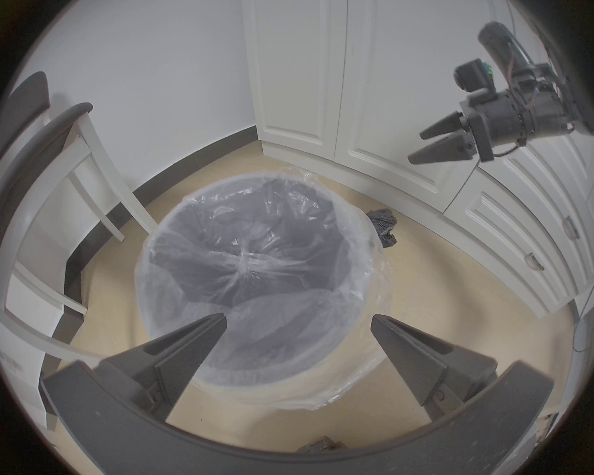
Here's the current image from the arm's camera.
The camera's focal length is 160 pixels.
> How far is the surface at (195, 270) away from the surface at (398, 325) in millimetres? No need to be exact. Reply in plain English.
About 204 millimeters apart.
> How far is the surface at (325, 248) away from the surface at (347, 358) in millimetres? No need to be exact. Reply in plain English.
About 250 millimeters apart.
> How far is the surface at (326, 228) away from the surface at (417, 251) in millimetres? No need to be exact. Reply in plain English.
About 398 millimeters apart.
